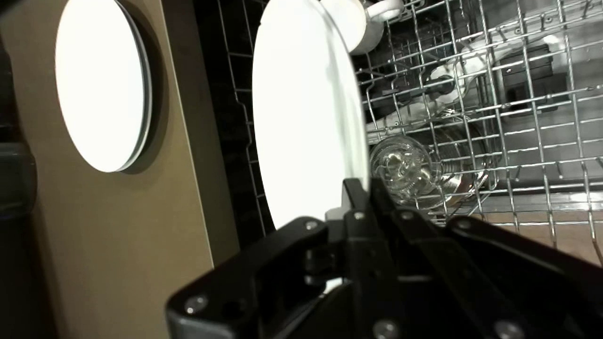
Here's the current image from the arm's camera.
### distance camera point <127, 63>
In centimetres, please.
Around 34.9 cm.

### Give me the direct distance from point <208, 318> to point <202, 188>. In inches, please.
Roughly 11.4 in.

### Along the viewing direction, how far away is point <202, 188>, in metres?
I'd say 0.360 m.

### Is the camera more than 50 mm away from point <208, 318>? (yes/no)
Yes.

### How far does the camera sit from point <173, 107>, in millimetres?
About 358 mm.

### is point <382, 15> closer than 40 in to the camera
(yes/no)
Yes.

